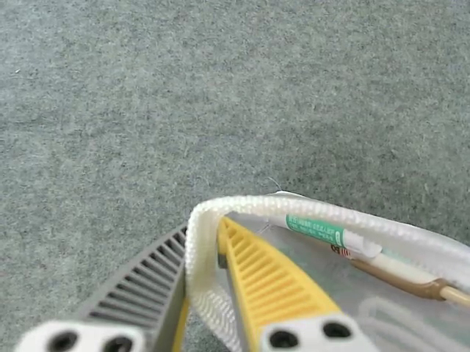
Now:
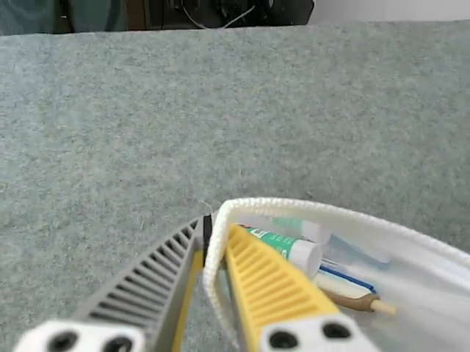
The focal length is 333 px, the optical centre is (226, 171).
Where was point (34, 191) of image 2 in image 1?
[67, 84]
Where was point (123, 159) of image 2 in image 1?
[174, 64]
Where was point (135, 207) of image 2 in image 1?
[181, 128]
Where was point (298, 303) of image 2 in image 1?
on the gripper
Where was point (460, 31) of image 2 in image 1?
out of view
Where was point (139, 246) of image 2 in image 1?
[179, 175]
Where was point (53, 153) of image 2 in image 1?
[93, 41]
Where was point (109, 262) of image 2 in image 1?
[143, 187]
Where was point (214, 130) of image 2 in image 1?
[291, 46]
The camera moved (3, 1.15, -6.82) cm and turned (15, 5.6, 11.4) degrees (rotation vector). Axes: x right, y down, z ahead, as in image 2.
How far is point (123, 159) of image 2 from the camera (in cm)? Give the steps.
Match in image 1: (174, 64)
Lens distortion: small
Corrected for the turn = (174, 64) rotated by (-15, -5.6, -11.4) degrees = (132, 168)
Parallax in x = 132 - 123 = 9 px, too small to triangulate
Estimated depth: about 39.6 cm
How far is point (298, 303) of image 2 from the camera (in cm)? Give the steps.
Match in image 1: it moves with the camera, so can't triangulate
Estimated depth: about 8.5 cm
